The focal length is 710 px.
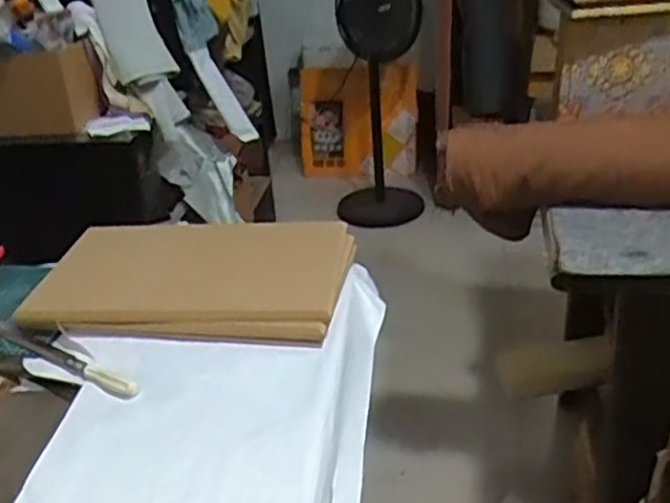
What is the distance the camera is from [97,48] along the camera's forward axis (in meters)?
1.402

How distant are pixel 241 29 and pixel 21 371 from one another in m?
1.202

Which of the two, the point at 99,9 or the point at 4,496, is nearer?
the point at 4,496

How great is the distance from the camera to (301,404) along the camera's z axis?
2.375 feet

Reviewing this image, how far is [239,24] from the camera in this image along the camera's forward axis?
176.0cm

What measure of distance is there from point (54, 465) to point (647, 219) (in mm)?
816

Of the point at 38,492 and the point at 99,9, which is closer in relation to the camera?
the point at 38,492

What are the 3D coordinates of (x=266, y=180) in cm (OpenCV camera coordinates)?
(-21.9, -22.5, 226.4)

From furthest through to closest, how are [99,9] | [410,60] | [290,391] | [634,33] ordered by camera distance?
[410,60] > [99,9] > [634,33] > [290,391]

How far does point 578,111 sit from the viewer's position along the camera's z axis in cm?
125.4

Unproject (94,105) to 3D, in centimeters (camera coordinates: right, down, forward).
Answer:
(-47.2, -28.5, 139.2)

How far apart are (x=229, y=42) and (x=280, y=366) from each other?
3.989ft

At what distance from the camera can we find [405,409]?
1.752 m

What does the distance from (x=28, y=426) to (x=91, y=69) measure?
2.824ft

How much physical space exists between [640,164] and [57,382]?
0.832 m

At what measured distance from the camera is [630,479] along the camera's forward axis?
129.2 cm

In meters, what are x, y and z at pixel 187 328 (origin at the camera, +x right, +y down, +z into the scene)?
(-0.178, 0.093, 0.847)

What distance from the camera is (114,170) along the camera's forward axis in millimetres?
1413

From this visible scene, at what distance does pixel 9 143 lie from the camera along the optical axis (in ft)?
4.475

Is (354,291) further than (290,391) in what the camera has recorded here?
Yes

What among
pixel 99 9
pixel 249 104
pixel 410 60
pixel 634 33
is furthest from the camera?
pixel 410 60

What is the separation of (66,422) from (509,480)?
113.8 cm

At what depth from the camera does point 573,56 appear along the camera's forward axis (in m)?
1.317
